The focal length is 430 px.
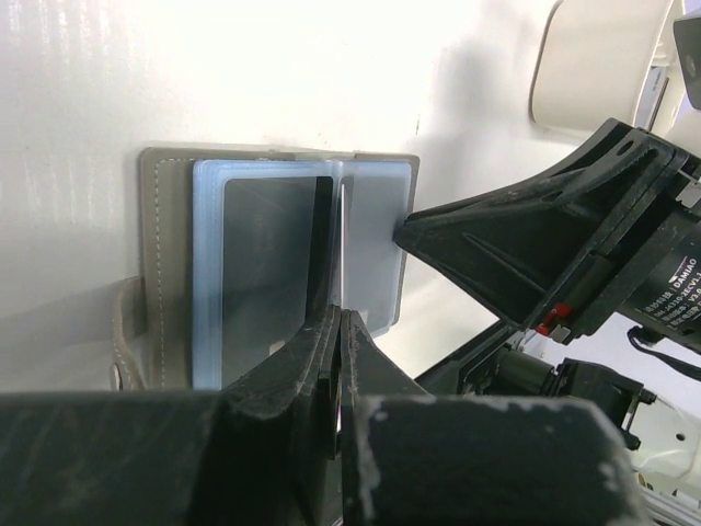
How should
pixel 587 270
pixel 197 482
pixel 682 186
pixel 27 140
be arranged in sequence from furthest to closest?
pixel 587 270 > pixel 682 186 > pixel 27 140 > pixel 197 482

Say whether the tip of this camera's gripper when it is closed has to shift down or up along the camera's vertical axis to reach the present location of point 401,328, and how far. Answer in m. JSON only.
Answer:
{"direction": "down", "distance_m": 0.028}

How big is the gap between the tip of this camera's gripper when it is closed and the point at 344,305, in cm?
6.9

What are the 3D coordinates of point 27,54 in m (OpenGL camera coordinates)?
(-0.077, 0.050, -0.101)

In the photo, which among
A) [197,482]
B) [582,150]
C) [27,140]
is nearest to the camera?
[197,482]

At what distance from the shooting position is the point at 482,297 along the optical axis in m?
0.218

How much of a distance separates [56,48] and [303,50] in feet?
0.275

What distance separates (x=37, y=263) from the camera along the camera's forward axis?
115mm

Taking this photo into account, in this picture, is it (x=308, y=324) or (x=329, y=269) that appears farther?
(x=329, y=269)

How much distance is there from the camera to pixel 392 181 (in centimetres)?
22.0

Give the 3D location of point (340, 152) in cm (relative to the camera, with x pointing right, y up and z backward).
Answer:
(-0.6, 5.1, -19.5)

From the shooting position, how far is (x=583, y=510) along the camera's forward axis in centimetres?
2.8

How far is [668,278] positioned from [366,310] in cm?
14.2

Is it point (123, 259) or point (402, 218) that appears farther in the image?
point (402, 218)

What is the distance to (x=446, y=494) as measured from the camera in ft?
0.096

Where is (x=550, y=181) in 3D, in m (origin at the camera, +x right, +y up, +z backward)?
(0.095, 0.040, -0.204)

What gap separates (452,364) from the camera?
40.4 centimetres

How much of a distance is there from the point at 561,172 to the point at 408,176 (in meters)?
0.077

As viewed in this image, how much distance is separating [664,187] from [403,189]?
116 millimetres

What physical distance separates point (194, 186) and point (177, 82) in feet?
0.103

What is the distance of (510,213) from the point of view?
0.199 metres

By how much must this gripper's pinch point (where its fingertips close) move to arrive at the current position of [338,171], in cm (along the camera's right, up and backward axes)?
(-0.1, 5.6, -3.5)

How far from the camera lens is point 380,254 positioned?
23.2 centimetres

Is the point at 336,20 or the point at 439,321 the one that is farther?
the point at 439,321

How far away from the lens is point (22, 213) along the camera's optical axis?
109 millimetres

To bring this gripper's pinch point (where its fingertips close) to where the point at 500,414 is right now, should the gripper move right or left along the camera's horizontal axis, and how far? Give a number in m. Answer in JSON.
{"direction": "right", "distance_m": 0.016}

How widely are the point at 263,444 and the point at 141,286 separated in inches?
4.40
